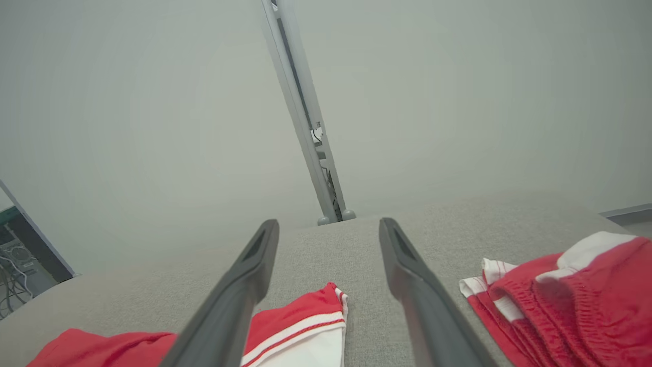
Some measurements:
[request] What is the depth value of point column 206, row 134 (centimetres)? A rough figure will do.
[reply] 56 cm.
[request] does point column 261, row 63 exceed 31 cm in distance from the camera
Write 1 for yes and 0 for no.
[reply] 1
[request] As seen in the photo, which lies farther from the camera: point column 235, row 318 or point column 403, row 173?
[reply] Point column 403, row 173.
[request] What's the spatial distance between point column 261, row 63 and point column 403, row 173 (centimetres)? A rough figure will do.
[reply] 38 cm.
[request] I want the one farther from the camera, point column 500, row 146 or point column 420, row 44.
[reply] Point column 500, row 146.
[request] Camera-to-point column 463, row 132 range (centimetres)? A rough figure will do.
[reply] 53 cm.
